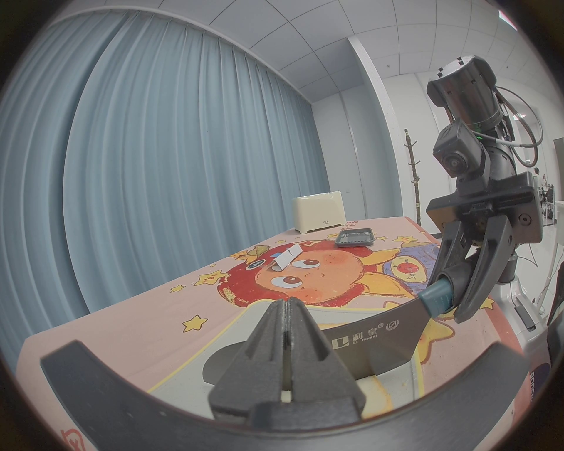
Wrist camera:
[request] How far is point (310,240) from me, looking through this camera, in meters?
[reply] around 0.527 m
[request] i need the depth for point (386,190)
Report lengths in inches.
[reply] around 84.6 in
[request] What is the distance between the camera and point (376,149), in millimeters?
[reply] around 2093 mm
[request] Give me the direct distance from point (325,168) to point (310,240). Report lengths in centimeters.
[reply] around 253.3 cm
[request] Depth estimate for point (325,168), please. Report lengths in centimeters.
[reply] around 269.3 cm
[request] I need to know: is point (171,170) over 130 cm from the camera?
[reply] no
